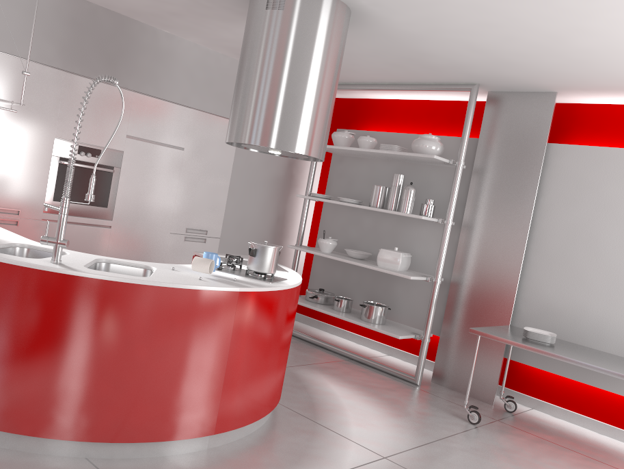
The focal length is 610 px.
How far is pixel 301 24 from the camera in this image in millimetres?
3554

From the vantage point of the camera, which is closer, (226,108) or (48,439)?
(48,439)

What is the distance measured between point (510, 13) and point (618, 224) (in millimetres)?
2045

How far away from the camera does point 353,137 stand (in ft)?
19.4

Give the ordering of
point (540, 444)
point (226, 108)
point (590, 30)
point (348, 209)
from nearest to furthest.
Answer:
point (590, 30)
point (540, 444)
point (226, 108)
point (348, 209)

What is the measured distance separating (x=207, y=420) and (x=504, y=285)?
292 cm

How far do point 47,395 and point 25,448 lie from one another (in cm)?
29

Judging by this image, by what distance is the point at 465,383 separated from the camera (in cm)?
519

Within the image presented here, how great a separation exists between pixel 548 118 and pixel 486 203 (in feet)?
2.74

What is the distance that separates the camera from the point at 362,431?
388 centimetres

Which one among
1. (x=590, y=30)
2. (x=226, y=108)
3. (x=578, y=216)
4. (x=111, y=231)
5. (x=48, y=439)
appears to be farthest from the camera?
(x=226, y=108)

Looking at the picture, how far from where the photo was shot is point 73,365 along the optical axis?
277cm

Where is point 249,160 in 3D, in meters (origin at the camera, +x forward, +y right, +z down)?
(6.17, -0.64, -0.75)

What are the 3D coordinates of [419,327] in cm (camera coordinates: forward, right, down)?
(561, 99, 86)

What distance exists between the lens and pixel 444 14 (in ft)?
11.7

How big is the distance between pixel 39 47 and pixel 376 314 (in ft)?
11.4

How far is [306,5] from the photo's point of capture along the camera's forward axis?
11.6 ft

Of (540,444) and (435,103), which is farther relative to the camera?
(435,103)

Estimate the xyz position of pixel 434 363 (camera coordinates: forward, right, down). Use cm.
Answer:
(579, 117, 123)

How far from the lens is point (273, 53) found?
3570mm

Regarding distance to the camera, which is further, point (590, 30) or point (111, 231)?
point (111, 231)

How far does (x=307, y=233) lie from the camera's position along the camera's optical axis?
6996 millimetres

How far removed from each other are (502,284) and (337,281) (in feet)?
5.95
